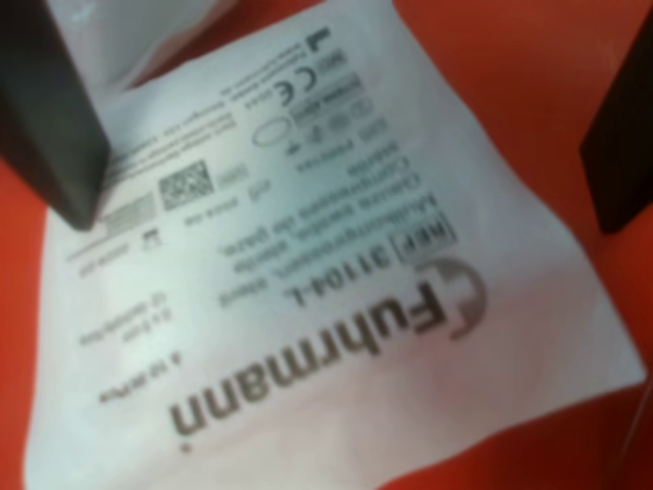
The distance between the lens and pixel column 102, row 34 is 132 millimetres.
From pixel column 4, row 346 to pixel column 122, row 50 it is 64 millimetres.
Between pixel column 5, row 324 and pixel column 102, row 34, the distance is 62 millimetres.
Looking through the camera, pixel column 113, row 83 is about 133 millimetres away.
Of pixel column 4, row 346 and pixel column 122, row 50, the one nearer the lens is pixel column 4, row 346.
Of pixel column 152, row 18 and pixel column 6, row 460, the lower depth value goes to pixel column 6, row 460.
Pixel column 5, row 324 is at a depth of 112 millimetres.
